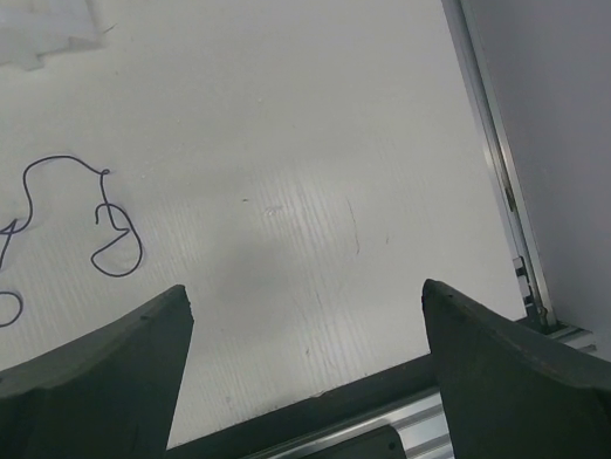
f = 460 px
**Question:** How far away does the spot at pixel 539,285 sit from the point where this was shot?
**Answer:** 17.3 in

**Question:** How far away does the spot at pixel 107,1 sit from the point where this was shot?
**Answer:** 14.5 in

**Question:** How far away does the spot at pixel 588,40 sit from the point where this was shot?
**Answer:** 13.4 in

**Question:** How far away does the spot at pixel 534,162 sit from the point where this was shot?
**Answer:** 16.8 in

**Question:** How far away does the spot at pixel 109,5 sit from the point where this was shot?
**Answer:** 14.5 in

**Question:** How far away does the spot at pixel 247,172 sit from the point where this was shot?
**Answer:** 15.2 in

